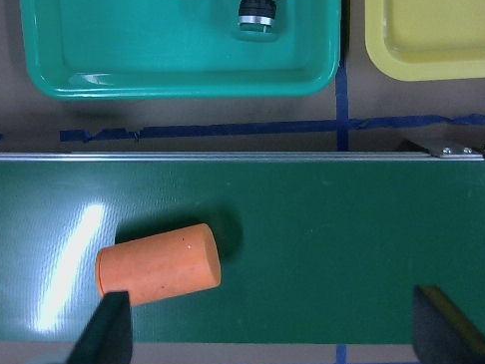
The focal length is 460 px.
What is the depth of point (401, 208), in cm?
34.2
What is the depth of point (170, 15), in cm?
38.8
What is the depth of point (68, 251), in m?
0.36
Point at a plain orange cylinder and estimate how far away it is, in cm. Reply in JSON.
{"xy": [174, 263], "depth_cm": 32.2}
